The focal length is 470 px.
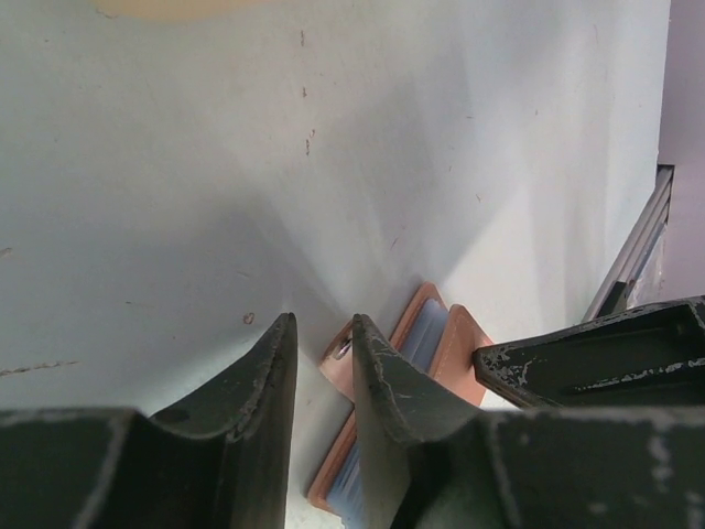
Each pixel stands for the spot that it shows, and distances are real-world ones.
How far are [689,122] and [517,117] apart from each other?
44.7 centimetres

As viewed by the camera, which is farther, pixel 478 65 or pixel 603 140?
pixel 603 140

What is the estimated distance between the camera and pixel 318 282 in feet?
0.540

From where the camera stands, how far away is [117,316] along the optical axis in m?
0.113

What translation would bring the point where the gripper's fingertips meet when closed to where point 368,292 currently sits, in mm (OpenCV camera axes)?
(15, -7, 38)

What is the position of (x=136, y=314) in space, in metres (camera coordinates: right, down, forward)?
(-0.055, 0.013, 0.116)

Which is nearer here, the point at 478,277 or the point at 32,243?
the point at 32,243

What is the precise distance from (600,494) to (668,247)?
0.772 metres

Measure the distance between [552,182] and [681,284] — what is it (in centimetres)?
51.9

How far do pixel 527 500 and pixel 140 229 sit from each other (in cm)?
10.7

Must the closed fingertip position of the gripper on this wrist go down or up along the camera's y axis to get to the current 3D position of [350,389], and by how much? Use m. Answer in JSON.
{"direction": "down", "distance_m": 0.032}

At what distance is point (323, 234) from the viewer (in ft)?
0.530

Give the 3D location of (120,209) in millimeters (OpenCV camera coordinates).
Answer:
(-55, -13, 108)

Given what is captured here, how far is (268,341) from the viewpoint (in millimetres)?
114

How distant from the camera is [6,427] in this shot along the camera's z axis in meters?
0.031

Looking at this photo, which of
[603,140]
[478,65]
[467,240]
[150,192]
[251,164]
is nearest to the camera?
[150,192]

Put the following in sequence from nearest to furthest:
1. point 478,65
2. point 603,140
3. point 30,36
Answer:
point 30,36, point 478,65, point 603,140

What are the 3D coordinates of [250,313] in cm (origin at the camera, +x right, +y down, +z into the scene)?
(-3.2, 1.5, 14.4)

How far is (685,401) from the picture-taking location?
0.170m

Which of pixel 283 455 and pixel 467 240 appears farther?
pixel 467 240

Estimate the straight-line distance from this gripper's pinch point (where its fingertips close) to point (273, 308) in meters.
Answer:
0.017

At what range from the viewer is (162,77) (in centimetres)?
11.0

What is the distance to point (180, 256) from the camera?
12.2 cm

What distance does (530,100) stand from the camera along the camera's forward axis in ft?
0.872

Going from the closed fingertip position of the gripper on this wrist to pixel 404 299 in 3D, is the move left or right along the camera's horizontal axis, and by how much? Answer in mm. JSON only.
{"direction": "right", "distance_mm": 32}

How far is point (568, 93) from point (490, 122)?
10.6 cm

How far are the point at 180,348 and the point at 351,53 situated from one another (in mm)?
107
